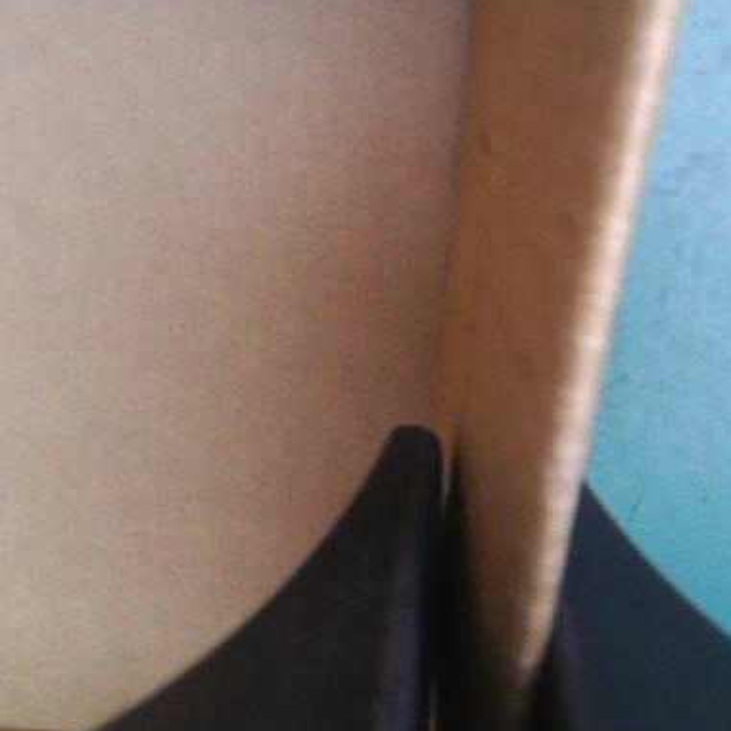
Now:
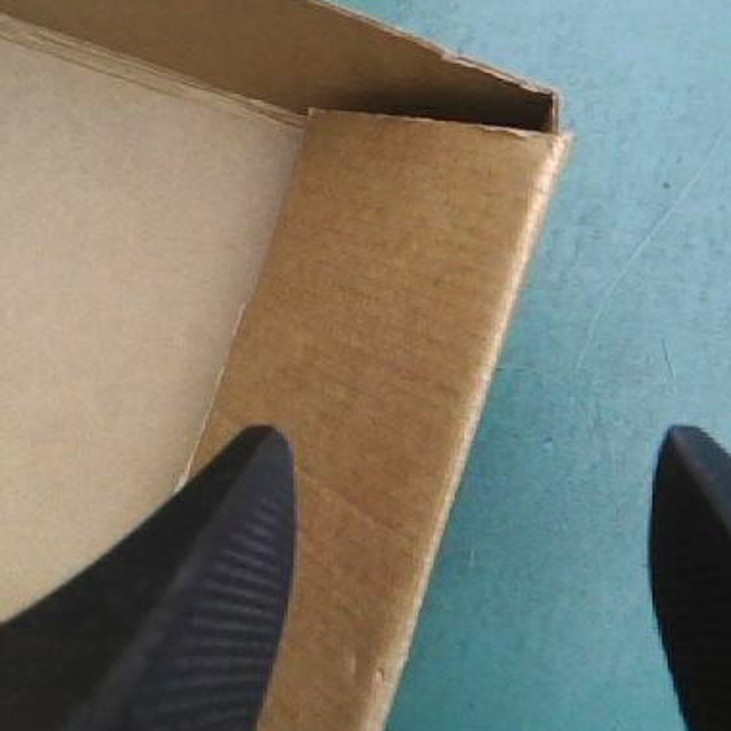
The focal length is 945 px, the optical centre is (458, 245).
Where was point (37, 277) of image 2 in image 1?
out of view
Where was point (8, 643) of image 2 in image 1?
on the gripper
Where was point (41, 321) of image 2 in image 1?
out of view
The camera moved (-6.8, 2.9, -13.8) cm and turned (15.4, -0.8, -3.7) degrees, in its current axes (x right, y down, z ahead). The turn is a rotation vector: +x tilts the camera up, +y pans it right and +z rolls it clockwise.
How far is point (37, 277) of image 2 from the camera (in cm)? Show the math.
Match in image 1: out of view, so can't triangulate
Estimated depth ≈ 30.0 cm
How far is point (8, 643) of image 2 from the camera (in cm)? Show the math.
Match in image 1: it moves with the camera, so can't triangulate
Estimated depth ≈ 7.3 cm
